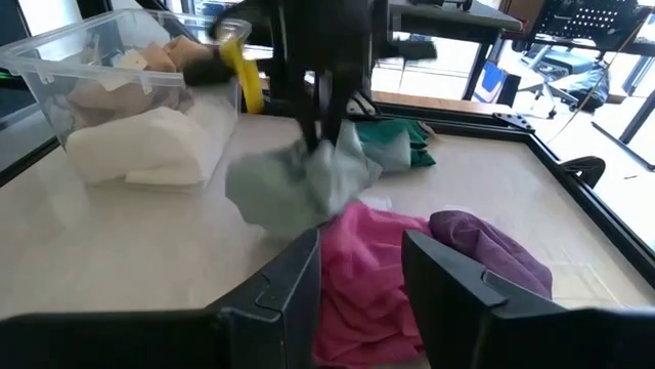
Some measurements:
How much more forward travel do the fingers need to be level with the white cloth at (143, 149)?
25.7 cm
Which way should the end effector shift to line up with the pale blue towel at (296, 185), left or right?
left
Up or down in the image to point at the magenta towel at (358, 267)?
down
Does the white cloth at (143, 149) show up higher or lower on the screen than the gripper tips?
higher
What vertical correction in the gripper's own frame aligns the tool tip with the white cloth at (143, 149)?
down by 3.6 cm
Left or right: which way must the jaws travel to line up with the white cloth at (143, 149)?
left
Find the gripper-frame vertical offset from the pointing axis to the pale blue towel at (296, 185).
down by 3.9 cm
